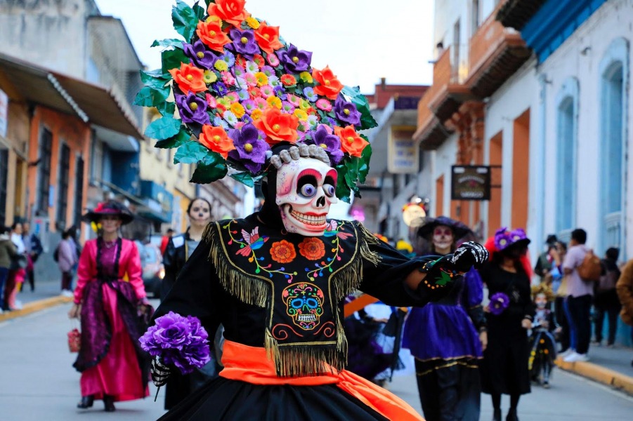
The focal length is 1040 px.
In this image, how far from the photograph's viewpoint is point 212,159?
4.68 meters

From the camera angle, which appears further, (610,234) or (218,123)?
(610,234)

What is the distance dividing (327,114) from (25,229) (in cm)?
1806

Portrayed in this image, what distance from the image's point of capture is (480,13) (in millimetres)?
25531

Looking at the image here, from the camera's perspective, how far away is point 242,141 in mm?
4680

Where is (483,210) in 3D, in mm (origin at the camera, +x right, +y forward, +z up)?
(4050, 25375, 9)

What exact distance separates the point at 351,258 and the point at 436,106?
2308 cm

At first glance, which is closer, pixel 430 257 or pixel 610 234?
pixel 430 257

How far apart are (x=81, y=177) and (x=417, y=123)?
11254 mm

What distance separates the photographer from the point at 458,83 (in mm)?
25609

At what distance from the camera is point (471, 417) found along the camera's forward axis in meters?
7.68

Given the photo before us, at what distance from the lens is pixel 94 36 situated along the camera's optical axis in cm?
3142

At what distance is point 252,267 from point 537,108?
16808 millimetres

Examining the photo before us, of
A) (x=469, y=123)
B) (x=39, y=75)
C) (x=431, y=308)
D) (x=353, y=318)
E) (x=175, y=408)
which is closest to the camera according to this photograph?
(x=175, y=408)

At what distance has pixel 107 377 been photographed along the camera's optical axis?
30.0 feet

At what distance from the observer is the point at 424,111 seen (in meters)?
31.4

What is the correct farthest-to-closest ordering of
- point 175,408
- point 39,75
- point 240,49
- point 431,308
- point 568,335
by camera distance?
1. point 39,75
2. point 568,335
3. point 431,308
4. point 240,49
5. point 175,408

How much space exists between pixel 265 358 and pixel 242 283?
1.17ft

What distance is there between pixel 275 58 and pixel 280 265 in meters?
1.18

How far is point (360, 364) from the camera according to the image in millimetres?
10438

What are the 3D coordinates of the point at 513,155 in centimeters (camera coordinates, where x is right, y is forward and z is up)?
(424, 2241, 118)

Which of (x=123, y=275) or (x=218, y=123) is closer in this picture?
(x=218, y=123)

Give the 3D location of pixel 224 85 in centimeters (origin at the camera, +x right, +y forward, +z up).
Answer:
(-44, 498, 60)
